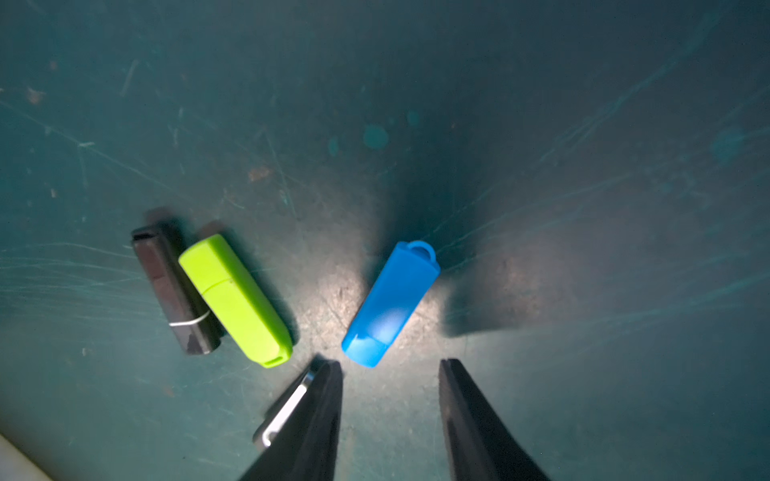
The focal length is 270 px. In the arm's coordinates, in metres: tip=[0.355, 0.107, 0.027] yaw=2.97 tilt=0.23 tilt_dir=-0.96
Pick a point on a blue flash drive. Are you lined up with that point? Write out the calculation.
Blue flash drive: pixel (390, 304)
Going straight down, the gripper lands at: (390, 357)
Gap right in the picture ≈ -0.001 m
Gap up in the picture ≈ 0.022 m
Picture right, in the arm's axes = (cos(yaw), sin(yaw)) = (cos(2.97), sin(2.97)) = (-0.985, 0.171)
Picture up, in the arm's axes = (-sin(yaw), cos(yaw)) = (-0.171, -0.985)
Move = gap right × picture right + gap up × picture up = -0.001 × (-0.985, 0.171) + 0.022 × (-0.171, -0.985) = (-0.003, -0.022) m
Target = tip + move = (0.355, 0.107) + (-0.003, -0.022) = (0.352, 0.085) m
Length of the move = √((-0.003)² + (-0.022)²) = 0.022 m
Lined up (within 0.02 m)? 0.022 ≥ 0.02, so no
